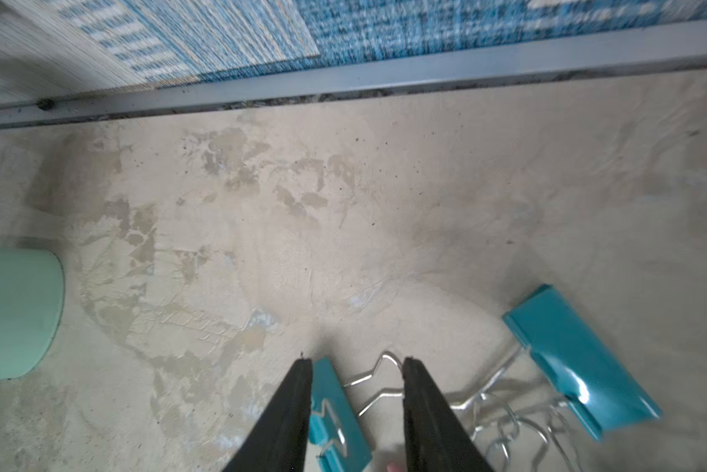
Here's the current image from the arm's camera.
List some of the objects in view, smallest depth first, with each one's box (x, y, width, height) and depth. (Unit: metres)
- teal binder clip: [503, 285, 158, 155], 0.109 m
- teal binder clip: [308, 358, 64, 114], 0.138 m

